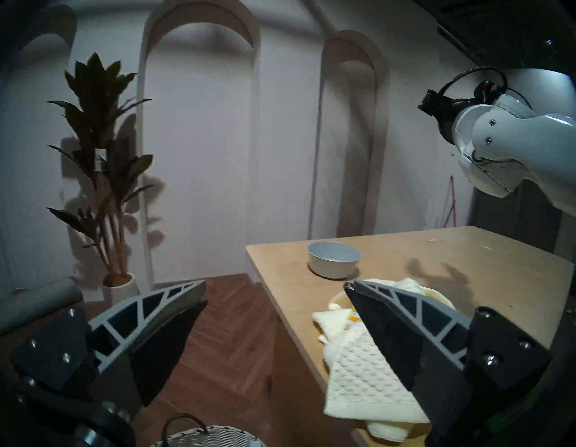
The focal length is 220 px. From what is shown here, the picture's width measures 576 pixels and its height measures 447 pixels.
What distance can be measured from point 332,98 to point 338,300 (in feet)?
6.67

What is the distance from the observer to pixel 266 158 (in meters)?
1.62

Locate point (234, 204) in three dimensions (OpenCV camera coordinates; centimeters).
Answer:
(-40.5, -14.8, 180.4)

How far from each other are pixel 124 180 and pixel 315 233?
164.2cm

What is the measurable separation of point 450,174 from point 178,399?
386.0 cm

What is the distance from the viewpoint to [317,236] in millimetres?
2211

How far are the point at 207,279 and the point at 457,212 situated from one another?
12.401 ft

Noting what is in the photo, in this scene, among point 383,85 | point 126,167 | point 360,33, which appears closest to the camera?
point 126,167

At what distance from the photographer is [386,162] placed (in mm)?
2103

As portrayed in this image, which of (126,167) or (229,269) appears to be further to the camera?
(229,269)

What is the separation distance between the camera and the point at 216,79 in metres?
1.51

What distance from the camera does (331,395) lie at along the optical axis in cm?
18.2

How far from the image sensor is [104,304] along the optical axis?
1.34 metres

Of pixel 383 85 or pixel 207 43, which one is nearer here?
pixel 207 43

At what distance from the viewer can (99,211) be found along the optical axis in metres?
1.07

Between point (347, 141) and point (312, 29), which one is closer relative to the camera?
point (312, 29)

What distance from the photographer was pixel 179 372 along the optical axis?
94.5cm

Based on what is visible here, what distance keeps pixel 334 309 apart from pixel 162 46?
1921 mm

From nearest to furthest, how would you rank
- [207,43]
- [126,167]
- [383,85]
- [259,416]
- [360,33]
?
[259,416] < [126,167] < [207,43] < [360,33] < [383,85]

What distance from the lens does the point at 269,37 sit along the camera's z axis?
1403 millimetres

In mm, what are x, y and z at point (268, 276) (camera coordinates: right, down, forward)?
(-31, 112, 448)

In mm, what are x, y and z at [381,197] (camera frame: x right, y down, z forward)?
(1008, -247, 2188)

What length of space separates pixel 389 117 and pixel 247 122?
1.37 meters
